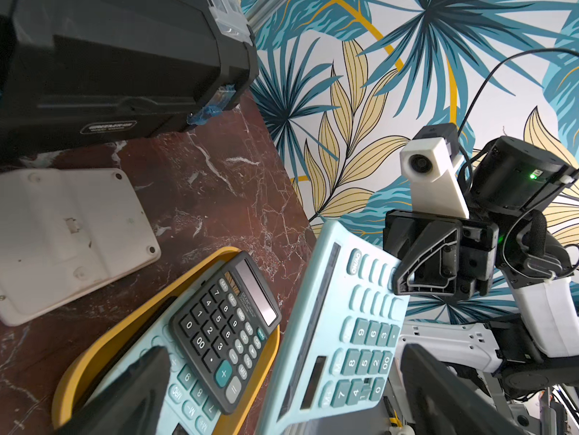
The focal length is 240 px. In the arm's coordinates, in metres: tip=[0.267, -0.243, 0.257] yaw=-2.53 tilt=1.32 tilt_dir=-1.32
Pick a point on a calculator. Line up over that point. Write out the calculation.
Calculator: at (224, 323)
Going straight down, the gripper lands at: (81, 386)
Gap right in the image ≈ 0.116 m
Gap up in the image ≈ 0.066 m
Image right, in the arm's axes = (cos(yaw), sin(yaw)) = (cos(-2.53), sin(-2.53)) = (-0.819, -0.574)
Image up, in the arm's axes = (-sin(yaw), cos(yaw)) = (0.574, -0.819)
Move = gap right × image right + gap up × image up = 0.116 × (-0.819, -0.574) + 0.066 × (0.574, -0.819) = (-0.057, -0.121) m
Goal = tip + move = (0.267, -0.243) + (-0.057, -0.121) = (0.210, -0.364) m
Distance to move = √((-0.057)² + (-0.121)²) = 0.134 m
Already lined up (within 0.02 m)? 0.134 ≥ 0.02, so no
